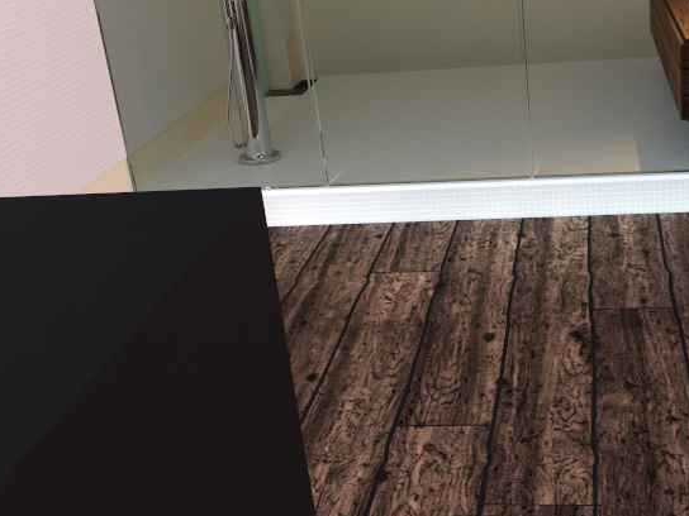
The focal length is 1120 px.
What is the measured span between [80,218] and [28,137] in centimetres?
183

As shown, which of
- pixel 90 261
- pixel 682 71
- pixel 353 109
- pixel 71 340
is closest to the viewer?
pixel 71 340

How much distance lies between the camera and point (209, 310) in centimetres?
129

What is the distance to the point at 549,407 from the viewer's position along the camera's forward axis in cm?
244

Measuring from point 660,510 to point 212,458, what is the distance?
1073 mm

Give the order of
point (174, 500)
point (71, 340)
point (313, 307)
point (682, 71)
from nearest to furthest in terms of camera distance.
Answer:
point (71, 340), point (174, 500), point (313, 307), point (682, 71)

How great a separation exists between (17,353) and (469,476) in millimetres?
1327

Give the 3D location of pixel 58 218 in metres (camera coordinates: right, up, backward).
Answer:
(-0.36, 0.05, -1.46)

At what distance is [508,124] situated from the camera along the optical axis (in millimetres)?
3517

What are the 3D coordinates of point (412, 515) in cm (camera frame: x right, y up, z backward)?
(13, -48, -212)

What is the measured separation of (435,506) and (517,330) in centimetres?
78

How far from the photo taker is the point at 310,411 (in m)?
2.54

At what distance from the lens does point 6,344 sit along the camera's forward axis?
1.09 m

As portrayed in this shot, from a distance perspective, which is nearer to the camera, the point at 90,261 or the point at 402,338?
the point at 90,261

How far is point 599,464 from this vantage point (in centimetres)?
221

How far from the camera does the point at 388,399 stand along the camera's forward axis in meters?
2.56

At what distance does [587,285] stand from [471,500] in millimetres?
1058

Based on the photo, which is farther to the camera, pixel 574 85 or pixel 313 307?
pixel 574 85

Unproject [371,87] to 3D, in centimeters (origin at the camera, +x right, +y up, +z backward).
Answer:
(9, 54, -355)

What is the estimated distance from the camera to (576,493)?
2122 mm

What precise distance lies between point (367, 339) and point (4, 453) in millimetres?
2004

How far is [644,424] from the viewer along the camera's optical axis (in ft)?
7.63
